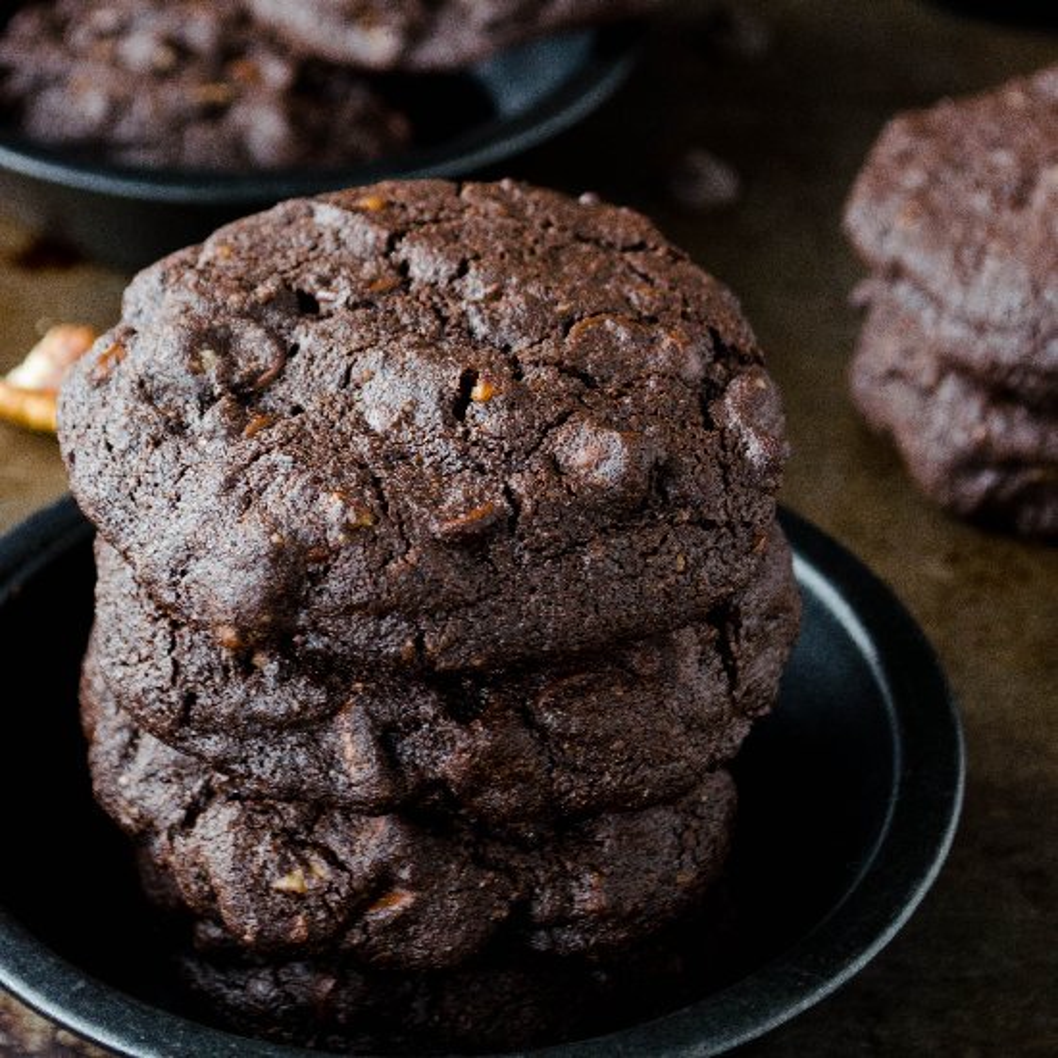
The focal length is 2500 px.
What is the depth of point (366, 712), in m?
0.299
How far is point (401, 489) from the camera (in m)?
0.290
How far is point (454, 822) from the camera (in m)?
0.313
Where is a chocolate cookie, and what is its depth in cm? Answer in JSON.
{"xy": [429, 429], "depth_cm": 29.6}
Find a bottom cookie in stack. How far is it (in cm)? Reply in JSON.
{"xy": [433, 860], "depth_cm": 31.2}
